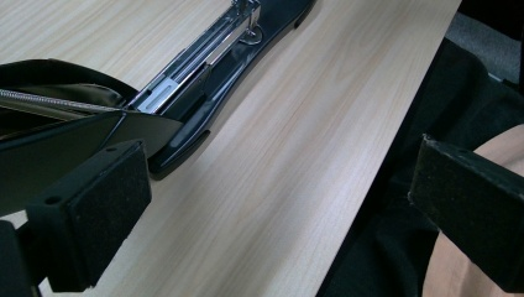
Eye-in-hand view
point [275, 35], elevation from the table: 1.6 cm
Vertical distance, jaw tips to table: 8.7 cm
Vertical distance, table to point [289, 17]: 1.6 cm
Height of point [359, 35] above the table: 0.0 cm
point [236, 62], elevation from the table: 1.6 cm
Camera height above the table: 19.0 cm
